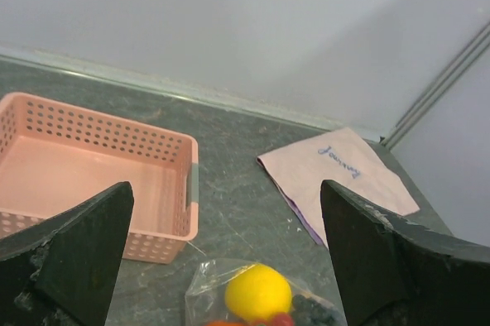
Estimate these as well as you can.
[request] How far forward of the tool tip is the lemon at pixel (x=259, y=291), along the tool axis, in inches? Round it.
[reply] 1 inch
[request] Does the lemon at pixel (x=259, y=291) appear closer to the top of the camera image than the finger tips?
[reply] no
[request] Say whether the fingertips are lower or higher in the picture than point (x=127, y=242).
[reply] higher
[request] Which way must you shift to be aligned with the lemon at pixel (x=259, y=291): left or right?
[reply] right
